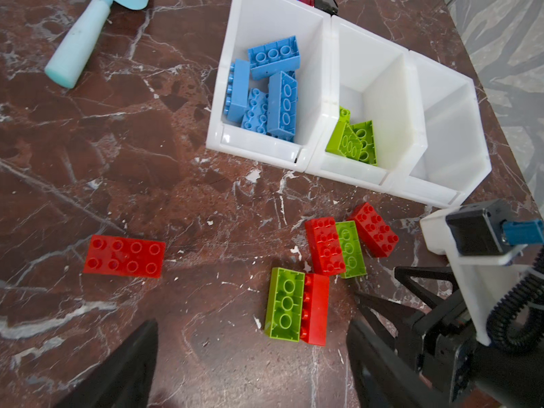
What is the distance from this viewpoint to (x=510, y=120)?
55.7 centimetres

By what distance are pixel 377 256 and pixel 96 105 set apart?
386 mm

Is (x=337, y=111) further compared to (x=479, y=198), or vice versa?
(x=479, y=198)

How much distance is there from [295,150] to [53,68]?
0.262 meters

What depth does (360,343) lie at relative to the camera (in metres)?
0.086

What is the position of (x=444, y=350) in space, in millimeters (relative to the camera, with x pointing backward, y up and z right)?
(-179, -99, 124)

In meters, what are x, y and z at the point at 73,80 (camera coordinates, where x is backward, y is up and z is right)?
(-0.223, 0.122, -0.211)

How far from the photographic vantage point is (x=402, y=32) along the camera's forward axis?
484 millimetres

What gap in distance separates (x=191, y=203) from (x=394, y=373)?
22.6 centimetres

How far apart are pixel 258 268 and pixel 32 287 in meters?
0.210

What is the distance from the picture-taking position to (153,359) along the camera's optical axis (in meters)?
0.089

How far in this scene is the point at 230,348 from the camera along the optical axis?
0.230 m

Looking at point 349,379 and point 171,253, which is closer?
point 171,253

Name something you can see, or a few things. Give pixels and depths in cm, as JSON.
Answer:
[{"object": "green legos", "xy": [356, 143], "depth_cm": 31.6}]

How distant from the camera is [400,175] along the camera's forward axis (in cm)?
30.5

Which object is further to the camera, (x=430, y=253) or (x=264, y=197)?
(x=430, y=253)

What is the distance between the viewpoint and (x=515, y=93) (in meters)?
0.546

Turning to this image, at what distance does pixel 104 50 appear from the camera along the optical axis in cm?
25.7
